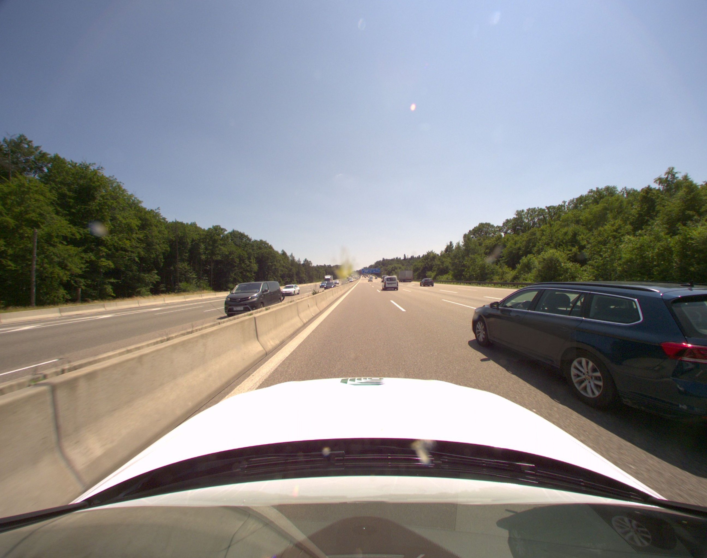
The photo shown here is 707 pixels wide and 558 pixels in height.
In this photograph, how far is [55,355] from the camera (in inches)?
298

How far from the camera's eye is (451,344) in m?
6.02

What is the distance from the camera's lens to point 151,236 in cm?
6053

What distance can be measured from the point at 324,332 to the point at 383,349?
243cm

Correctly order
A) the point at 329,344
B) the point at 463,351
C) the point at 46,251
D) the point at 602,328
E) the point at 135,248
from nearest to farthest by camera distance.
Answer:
the point at 602,328 → the point at 463,351 → the point at 329,344 → the point at 46,251 → the point at 135,248

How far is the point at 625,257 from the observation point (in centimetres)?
2433

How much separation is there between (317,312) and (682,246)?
2924cm

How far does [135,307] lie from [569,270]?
51.9 m

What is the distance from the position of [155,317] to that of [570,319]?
21220 mm

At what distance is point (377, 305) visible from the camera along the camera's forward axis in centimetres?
1529

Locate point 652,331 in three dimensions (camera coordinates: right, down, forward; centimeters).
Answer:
(274, 50, 247)

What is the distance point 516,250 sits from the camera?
6173 cm

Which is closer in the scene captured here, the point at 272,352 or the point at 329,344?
the point at 272,352

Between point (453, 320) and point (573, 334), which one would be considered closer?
point (573, 334)

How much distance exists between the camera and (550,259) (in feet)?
118

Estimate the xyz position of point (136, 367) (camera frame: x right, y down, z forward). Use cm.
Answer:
(-217, 87, 259)

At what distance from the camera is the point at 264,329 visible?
588 cm

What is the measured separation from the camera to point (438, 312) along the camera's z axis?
38.7 ft

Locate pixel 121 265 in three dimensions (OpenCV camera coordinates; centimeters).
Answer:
(-4597, -227, 5139)

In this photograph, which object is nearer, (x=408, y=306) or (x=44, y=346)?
(x=44, y=346)

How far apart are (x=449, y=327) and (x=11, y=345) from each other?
625 inches

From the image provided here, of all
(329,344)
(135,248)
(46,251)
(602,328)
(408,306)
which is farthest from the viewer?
(135,248)

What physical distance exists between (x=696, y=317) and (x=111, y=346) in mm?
12539
